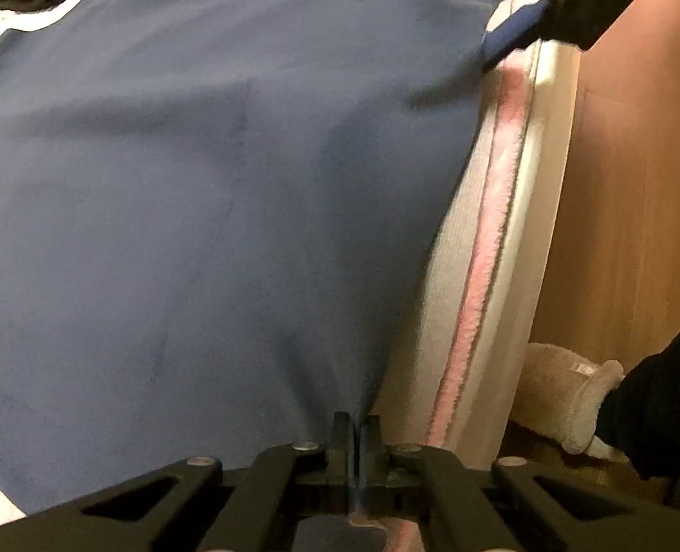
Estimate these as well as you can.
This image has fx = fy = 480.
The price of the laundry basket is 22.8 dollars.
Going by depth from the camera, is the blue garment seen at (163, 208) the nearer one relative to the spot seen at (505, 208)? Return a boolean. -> False
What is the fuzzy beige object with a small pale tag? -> It is a slipper worn on a person's foot.
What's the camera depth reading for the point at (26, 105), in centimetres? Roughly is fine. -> 36 centimetres
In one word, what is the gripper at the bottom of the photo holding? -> Fabric
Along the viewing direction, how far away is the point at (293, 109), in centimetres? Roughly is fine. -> 26 centimetres
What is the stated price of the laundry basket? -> The stated price of the laundry basket is 22.8 dollars.
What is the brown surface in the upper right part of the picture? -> It is a wood-look floor.
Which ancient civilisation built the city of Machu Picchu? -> Machu Picchu was built by the Inca civilisation.
